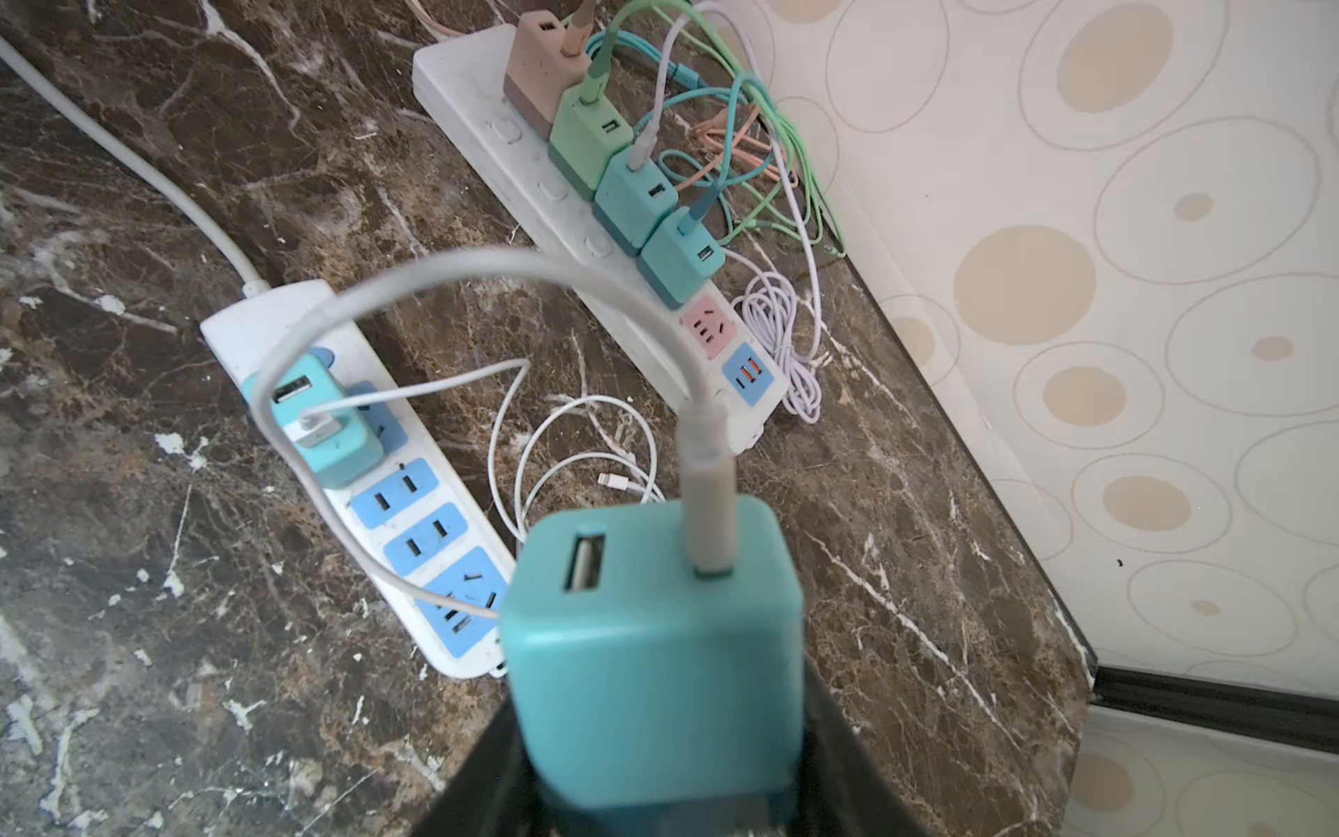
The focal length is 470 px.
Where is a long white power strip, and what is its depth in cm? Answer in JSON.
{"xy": [457, 68], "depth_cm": 28.0}
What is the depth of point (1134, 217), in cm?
35.0
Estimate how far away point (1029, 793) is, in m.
0.399
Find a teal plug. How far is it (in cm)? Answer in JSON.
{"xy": [634, 196], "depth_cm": 26.8}
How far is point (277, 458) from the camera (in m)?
0.219
